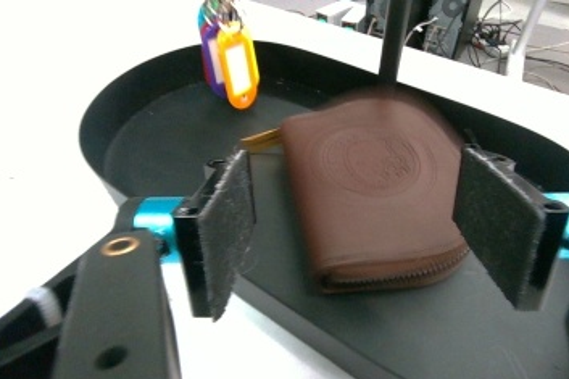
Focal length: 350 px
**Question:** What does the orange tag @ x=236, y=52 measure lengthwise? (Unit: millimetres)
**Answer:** 50 mm.

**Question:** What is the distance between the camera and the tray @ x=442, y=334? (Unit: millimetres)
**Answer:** 145 mm.

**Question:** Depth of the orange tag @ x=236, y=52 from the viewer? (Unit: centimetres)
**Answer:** Approximately 20.4 cm.

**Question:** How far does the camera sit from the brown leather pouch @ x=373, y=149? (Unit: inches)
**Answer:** Roughly 7.0 in from the viewpoint.

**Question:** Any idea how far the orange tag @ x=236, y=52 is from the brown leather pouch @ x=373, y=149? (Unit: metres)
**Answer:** That's roughly 0.100 m.

